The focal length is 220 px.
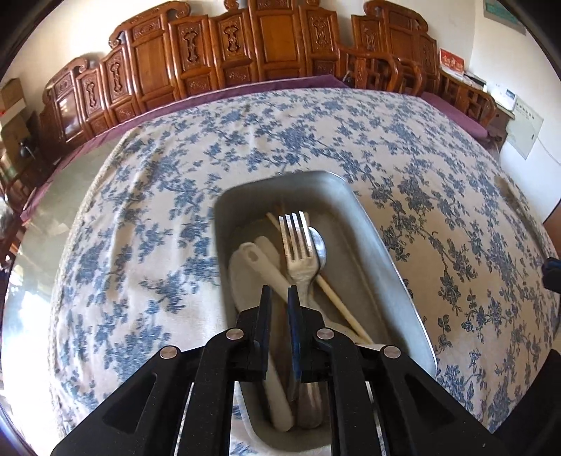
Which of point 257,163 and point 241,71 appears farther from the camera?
point 241,71

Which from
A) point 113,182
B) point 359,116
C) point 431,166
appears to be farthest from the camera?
point 359,116

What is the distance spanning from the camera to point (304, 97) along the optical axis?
457 mm

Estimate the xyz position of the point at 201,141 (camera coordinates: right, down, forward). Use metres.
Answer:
(-0.145, -0.179, 0.351)

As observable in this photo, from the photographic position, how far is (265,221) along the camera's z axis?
8.94 inches

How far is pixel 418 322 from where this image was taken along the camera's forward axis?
0.11m

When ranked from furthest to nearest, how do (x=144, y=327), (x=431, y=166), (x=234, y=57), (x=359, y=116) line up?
(x=234, y=57) → (x=359, y=116) → (x=431, y=166) → (x=144, y=327)

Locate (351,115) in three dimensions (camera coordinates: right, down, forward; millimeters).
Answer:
(152, -264, 390)

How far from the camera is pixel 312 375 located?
0.214 feet

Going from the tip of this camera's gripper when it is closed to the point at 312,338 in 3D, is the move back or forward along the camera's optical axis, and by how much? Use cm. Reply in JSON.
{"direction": "back", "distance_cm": 5.2}

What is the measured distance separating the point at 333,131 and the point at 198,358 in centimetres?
38.5

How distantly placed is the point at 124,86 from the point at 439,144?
148.2 cm

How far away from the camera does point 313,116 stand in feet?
1.26

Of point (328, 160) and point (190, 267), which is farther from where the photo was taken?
point (328, 160)

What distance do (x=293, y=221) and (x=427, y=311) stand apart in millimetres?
157

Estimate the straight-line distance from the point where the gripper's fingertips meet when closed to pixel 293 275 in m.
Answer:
0.05

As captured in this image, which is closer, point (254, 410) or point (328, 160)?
point (254, 410)

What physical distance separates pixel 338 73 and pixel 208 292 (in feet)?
4.25

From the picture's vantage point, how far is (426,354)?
0.10 metres

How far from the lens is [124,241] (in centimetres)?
22.8

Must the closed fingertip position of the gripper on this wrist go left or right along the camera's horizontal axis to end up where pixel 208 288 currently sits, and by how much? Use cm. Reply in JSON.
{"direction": "left", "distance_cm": 6.8}

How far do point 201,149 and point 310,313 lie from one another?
1.110 feet

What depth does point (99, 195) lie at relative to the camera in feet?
0.98

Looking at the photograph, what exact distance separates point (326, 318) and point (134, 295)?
19.6 centimetres

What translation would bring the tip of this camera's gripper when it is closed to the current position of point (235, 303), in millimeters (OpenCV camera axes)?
(-36, 17, 34)

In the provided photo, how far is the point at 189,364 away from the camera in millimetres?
68

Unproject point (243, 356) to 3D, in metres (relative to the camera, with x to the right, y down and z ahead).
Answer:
(-0.014, 0.044, 0.072)
